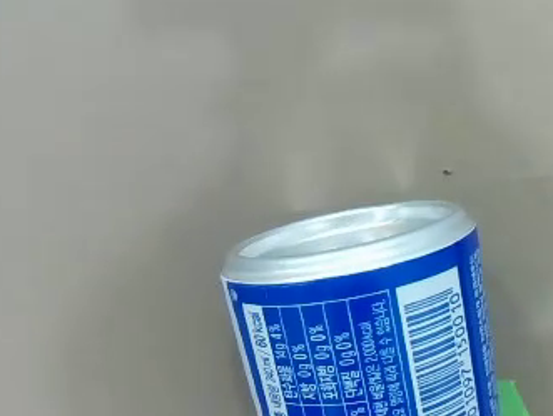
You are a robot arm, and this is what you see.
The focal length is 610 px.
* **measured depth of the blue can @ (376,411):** 9.7 cm.
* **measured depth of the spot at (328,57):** 14.4 cm.
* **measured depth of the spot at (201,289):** 14.9 cm.
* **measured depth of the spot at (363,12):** 14.3 cm.
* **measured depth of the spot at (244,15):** 14.3 cm.
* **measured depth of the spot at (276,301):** 10.1 cm.
